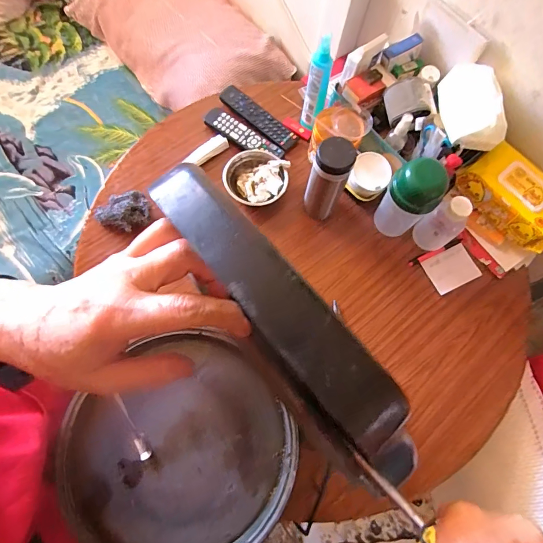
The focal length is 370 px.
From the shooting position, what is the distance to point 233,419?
1.865 feet

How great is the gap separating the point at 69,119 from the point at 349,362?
1199 mm

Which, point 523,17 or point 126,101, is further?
point 126,101

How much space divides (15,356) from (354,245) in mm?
602

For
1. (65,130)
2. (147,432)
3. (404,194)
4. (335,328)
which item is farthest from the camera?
(65,130)

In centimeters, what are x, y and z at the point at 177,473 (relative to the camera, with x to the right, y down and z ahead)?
(-14.0, 30.0, 54.6)

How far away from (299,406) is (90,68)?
48.63 inches

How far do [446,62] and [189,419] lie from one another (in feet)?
2.55

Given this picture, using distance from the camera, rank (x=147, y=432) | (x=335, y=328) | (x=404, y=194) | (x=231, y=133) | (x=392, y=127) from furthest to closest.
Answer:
(x=231, y=133) → (x=392, y=127) → (x=404, y=194) → (x=147, y=432) → (x=335, y=328)

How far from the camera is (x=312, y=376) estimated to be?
0.17m

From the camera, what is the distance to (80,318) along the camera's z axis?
217 mm

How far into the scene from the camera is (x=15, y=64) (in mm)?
1063

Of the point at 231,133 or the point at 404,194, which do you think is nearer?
the point at 404,194

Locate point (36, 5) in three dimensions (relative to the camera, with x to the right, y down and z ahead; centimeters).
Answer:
(-69.0, -78.0, 108.3)

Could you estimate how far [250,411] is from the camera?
22.46 inches

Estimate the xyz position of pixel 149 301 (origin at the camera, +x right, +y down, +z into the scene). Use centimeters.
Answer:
(-7.1, 1.7, 21.6)

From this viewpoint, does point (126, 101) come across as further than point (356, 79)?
Yes

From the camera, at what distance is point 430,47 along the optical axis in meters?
0.70

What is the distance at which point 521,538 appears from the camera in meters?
0.17

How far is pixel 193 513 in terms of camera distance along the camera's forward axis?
53.2 cm

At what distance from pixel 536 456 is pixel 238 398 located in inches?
21.71

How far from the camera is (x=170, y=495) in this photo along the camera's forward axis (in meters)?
0.54

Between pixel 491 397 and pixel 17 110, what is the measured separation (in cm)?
137.5
